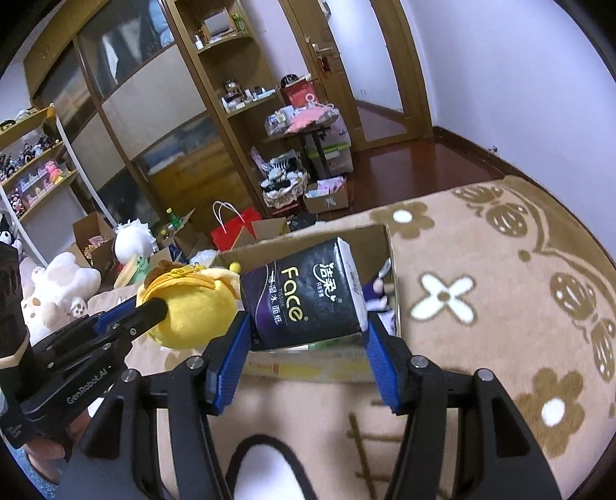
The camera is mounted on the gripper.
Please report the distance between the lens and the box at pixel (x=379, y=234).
approx. 0.261 m

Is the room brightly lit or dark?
Brightly lit

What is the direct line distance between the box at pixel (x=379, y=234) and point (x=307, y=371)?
approx. 0.168 m

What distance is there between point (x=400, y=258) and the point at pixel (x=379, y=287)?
approx. 0.127 m

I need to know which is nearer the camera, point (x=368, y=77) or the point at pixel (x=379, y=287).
the point at pixel (x=379, y=287)

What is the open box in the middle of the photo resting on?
It is resting on a beige and brown blanket with a flower pattern.

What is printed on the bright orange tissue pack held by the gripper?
The pack in the gripper is dark, not bright orange, and it has the word "Face" printed on it.

